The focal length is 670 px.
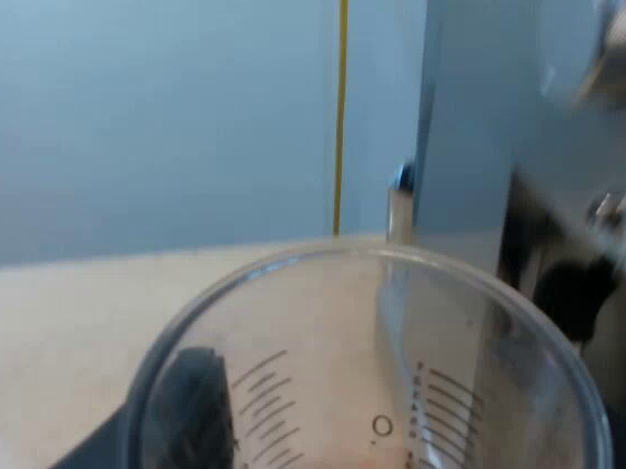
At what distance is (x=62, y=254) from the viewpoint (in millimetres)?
1071

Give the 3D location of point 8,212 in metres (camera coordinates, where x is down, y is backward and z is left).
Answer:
(-0.033, -1.023, 0.452)

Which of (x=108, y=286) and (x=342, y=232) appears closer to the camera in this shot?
(x=108, y=286)

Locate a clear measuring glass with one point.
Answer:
(334, 404)

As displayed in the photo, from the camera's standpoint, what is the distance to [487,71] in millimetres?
263

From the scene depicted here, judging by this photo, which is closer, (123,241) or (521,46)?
(521,46)

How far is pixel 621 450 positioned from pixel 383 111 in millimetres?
994

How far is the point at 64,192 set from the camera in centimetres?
102.2

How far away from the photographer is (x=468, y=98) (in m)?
0.286

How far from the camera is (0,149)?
97.5 centimetres

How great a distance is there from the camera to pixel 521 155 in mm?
231

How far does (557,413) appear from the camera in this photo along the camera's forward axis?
0.281ft

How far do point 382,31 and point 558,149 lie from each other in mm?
816

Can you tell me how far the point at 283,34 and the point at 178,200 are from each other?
301 mm

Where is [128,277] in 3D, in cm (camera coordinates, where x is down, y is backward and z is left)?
(3.6, -56.1, 15.2)

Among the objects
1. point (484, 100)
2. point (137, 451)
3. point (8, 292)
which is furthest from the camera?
point (8, 292)

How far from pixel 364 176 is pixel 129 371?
69.0cm

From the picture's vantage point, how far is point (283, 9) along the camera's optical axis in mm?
947
